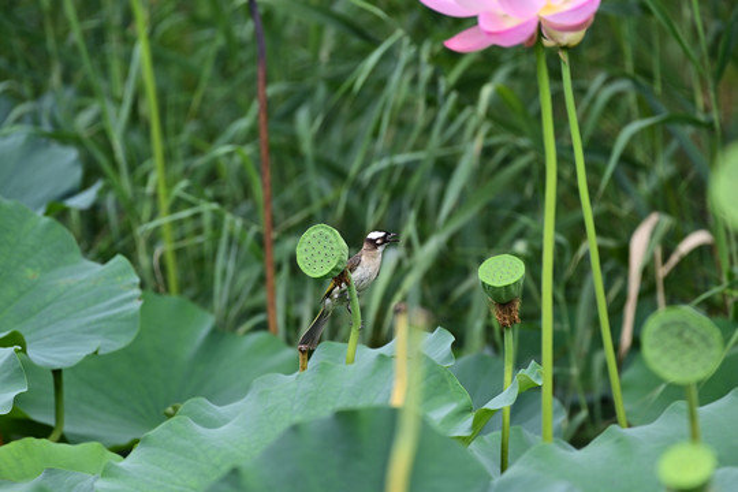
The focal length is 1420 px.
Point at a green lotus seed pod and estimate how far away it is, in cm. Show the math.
Location: (681, 345)
Edge pixels: (644, 325), (719, 362)
Size in pixels = √((719 - 644)² + (362 - 325)²) = 84 px
Physical size ≈ 8.6 cm
Distance from the camera = focal length × physical size / size in pixels = 1420 × 8.6 / 84 = 145.4 cm
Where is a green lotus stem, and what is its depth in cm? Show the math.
Location: (547, 248)
Edge pixels: (539, 40), (550, 442)
Size in pixels = √((550 - 539)² + (442 - 40)²) = 402 px
Physical size ≈ 52.1 cm
Distance from the camera = focal length × physical size / size in pixels = 1420 × 52.1 / 402 = 184.0 cm
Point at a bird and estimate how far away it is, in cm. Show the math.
Location: (339, 286)
Edge pixels: (299, 349), (387, 233)
Size in pixels = √((387 - 299)² + (349 - 233)²) = 146 px
Physical size ≈ 20.5 cm
Distance from the camera = focal length × physical size / size in pixels = 1420 × 20.5 / 146 = 199.4 cm
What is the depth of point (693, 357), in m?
1.45
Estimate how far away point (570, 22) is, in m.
1.84
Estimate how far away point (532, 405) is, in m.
2.68
